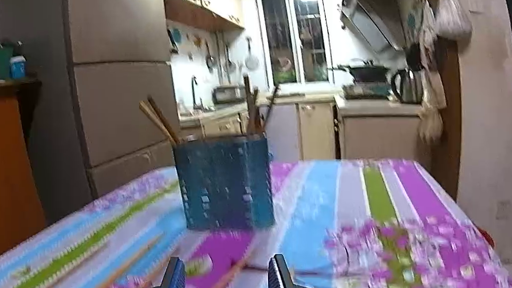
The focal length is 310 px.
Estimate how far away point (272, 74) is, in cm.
337.6
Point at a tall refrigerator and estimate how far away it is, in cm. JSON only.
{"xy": [82, 2], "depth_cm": 80.2}
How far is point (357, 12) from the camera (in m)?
1.970
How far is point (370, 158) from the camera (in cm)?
149.1
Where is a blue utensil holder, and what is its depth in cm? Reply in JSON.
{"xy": [224, 172], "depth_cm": 42.9}
